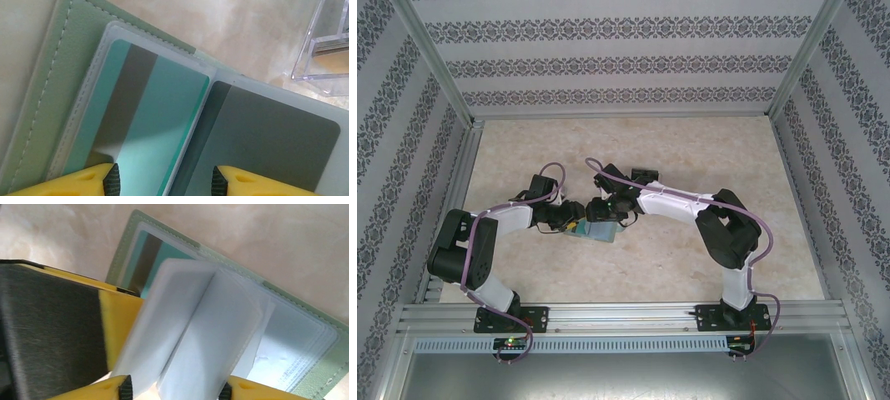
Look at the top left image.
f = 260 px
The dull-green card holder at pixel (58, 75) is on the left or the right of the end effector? Left
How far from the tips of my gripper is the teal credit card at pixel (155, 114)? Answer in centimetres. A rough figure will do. About 2 cm
